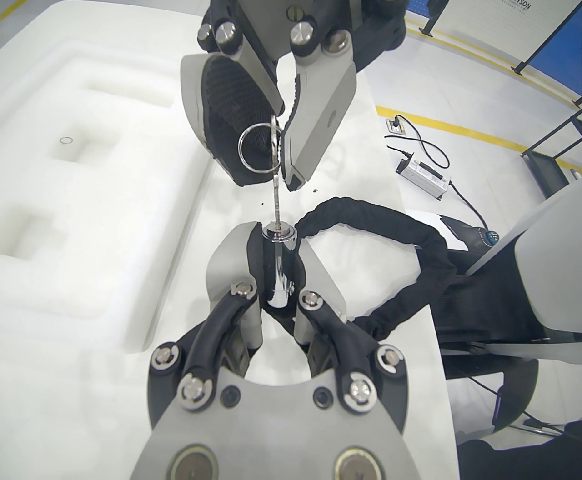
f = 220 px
Operator: Pixel (408, 286) vs pixel (469, 54): is the first one farther from the camera?
Robot: no
Operator: Estimate the distance between the camera and pixel (448, 78). Round it. Don't use digits.
Robot: one hundred eighty-eight centimetres
Operator: Who's closer to the camera, pixel (157, 25) or pixel (261, 113)?
Robot: pixel (261, 113)
Operator: Estimate the real-world distance between pixel (172, 344) and pixel (448, 78). Round it. Don't use digits.
Robot: two hundred eighty-nine centimetres
Operator: What's the camera depth reading for pixel (292, 34)? Round it. Don't use digits.
Robot: seven centimetres
Operator: In this photo, does pixel (172, 344) lie less than 10 centimetres from the point the shot was taken from?
Robot: yes
Operator: For the log: distance between pixel (157, 25) and pixel (261, 113)? Round it. Don't use digits.
Robot: forty-five centimetres
